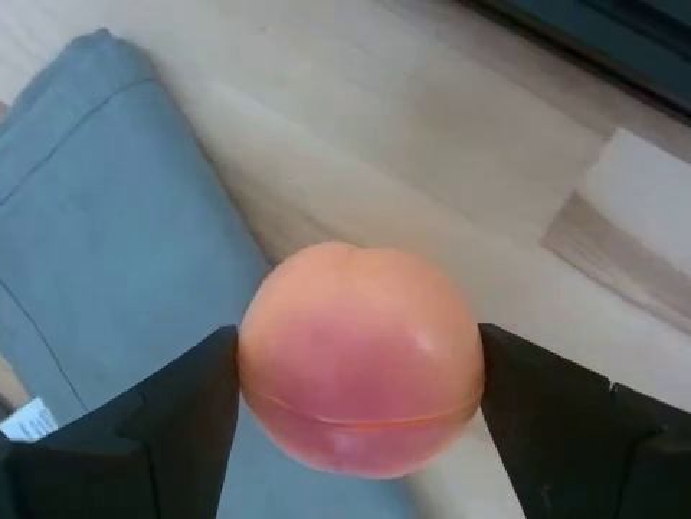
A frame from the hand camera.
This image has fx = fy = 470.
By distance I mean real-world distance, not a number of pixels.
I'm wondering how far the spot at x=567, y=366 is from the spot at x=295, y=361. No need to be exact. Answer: around 5cm
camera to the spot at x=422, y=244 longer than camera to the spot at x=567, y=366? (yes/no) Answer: yes
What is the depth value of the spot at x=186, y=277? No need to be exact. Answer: around 15cm
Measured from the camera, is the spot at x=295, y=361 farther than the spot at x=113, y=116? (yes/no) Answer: no
